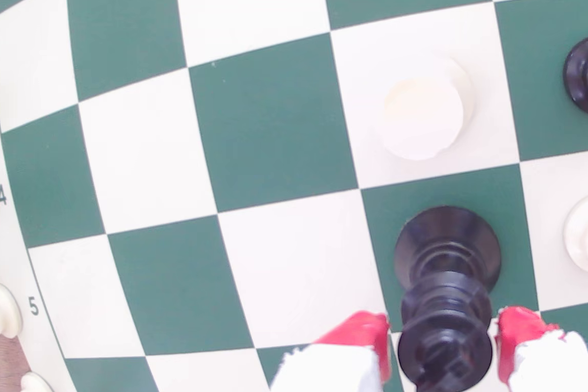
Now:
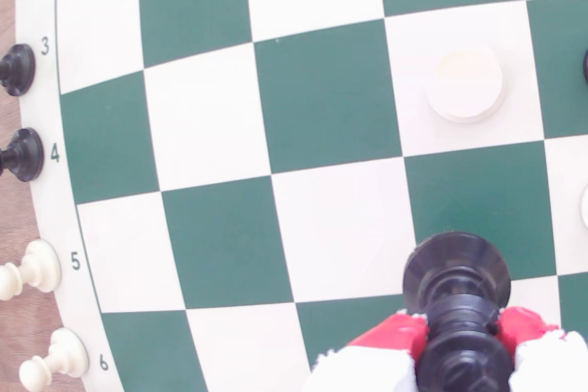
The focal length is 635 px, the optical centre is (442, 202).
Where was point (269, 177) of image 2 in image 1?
[216, 217]
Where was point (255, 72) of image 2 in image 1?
[192, 101]
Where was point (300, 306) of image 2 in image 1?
[261, 352]
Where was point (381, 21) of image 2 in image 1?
[326, 35]
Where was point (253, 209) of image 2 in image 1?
[202, 251]
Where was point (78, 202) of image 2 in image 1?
[29, 246]
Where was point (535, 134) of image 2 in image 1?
[509, 156]
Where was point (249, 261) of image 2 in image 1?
[204, 306]
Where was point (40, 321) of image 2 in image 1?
[9, 364]
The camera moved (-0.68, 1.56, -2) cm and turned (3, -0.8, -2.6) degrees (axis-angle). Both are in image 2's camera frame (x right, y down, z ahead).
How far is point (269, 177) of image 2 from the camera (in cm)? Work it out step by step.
In image 1: (216, 217)
Lens distortion: too large to triangulate
Depth by eye ≈ 16.8 cm
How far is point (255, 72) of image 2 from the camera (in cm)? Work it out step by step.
In image 1: (192, 101)
Lens distortion: too large to triangulate
Depth by eye ≈ 16.3 cm
